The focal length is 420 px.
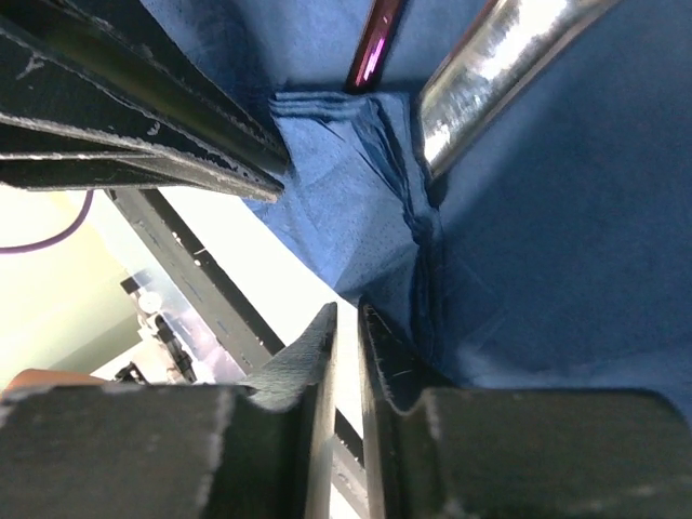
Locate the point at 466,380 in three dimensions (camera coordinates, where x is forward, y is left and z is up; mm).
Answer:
(127, -35, -35)

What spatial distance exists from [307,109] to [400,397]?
0.069 m

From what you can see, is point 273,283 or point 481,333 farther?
point 273,283

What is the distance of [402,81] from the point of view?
0.085 m

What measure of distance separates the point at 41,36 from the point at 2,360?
1722 mm

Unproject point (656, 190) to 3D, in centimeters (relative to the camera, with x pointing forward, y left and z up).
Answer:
(6.2, -4.5, 1.1)

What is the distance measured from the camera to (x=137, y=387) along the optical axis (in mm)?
35

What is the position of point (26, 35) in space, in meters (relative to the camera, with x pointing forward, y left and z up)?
(0.077, 0.059, 0.041)

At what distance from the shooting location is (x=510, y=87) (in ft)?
0.225

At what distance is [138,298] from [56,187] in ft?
2.478

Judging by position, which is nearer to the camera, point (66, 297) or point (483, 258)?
point (483, 258)

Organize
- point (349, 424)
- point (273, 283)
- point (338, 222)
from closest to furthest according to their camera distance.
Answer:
point (338, 222), point (273, 283), point (349, 424)

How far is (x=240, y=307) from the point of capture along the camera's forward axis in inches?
11.92

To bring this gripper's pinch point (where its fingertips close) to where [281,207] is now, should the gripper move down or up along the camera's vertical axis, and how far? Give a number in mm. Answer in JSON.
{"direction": "up", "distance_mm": 35}

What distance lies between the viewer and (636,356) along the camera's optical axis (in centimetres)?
7.9

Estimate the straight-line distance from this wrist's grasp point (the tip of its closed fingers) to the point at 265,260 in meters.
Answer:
0.073

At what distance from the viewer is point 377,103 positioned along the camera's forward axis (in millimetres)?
86

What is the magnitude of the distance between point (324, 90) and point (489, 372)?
8.6 cm

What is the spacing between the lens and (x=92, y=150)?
0.105 metres

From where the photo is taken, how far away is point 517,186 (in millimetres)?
79

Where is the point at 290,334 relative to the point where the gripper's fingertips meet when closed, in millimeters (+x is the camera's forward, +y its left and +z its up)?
(100, 34, -26)

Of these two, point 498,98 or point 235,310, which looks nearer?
point 498,98

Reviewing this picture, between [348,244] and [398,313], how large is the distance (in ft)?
0.080

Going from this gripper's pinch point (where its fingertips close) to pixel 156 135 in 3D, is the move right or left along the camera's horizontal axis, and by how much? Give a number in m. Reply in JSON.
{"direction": "left", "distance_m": 0.044}

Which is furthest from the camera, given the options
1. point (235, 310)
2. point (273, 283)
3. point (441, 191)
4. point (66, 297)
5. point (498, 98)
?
point (66, 297)

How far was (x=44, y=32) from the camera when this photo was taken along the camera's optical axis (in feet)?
0.264

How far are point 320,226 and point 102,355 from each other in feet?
5.639
